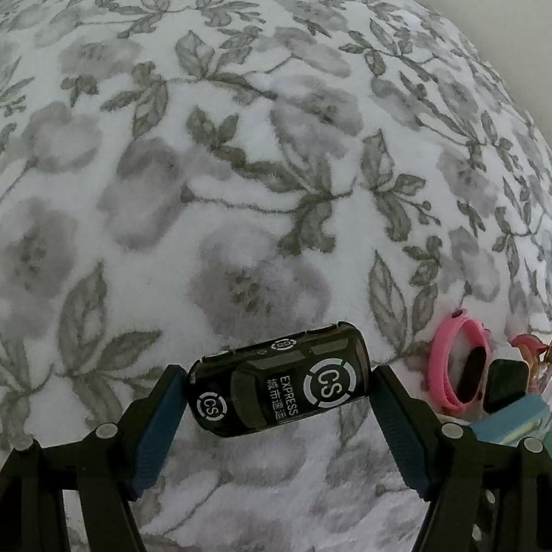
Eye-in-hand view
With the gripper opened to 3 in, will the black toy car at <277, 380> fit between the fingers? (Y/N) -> Y
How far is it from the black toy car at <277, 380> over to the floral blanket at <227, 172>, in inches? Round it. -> about 4 in
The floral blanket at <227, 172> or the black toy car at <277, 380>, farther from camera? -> the floral blanket
